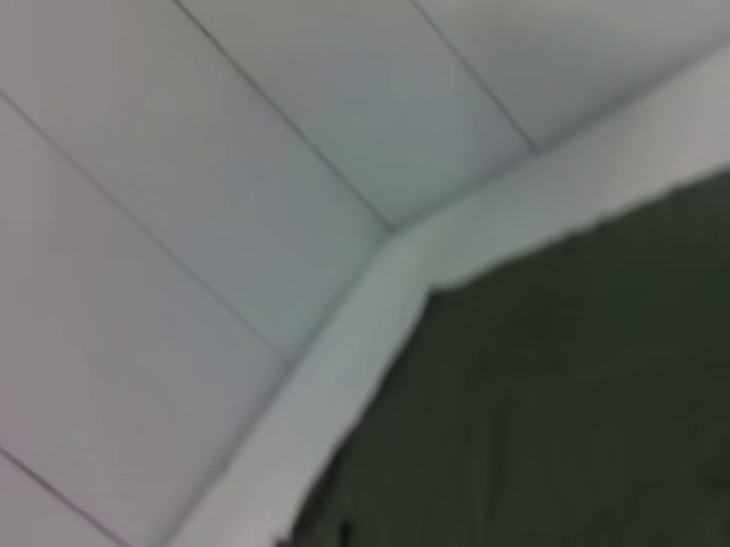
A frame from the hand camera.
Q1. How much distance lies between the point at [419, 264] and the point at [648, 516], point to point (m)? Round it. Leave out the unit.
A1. 0.76

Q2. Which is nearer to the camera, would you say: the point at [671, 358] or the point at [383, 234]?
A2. point at [671, 358]

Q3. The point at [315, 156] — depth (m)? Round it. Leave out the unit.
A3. 1.37

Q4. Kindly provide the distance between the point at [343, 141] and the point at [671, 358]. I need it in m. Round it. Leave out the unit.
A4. 0.92

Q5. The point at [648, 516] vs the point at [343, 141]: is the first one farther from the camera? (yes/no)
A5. No

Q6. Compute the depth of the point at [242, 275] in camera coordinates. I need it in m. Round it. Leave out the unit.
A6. 1.19

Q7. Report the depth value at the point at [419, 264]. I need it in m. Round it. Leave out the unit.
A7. 1.14

